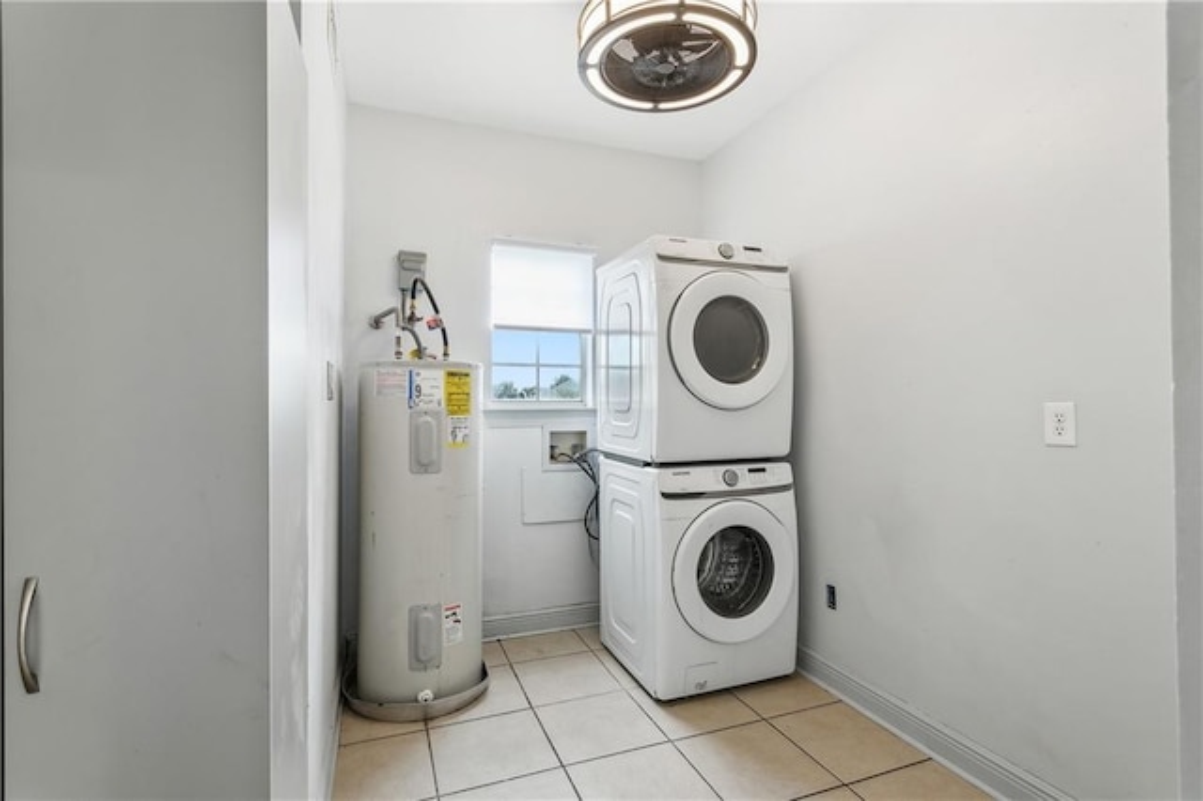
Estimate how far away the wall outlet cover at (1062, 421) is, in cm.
154.2
